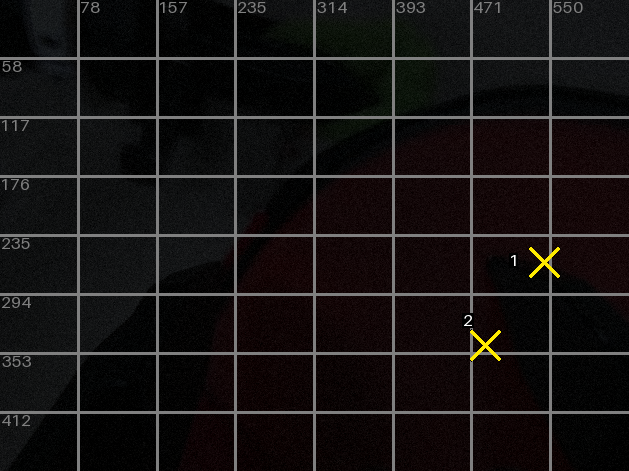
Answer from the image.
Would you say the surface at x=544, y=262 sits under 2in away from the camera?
No
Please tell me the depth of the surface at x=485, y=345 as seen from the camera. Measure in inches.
3.8
